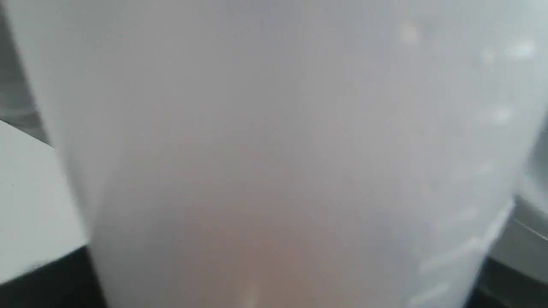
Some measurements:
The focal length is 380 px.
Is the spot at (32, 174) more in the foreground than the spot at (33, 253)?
no

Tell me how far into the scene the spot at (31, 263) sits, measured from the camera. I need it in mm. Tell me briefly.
Maybe 453mm.

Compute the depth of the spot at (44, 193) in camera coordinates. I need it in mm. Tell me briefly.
Somewhere near 534mm.

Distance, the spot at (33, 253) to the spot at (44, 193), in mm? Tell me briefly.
Straight line: 100mm.

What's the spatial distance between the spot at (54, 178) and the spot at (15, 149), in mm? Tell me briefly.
My estimate is 82mm.

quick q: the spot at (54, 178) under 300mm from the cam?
no

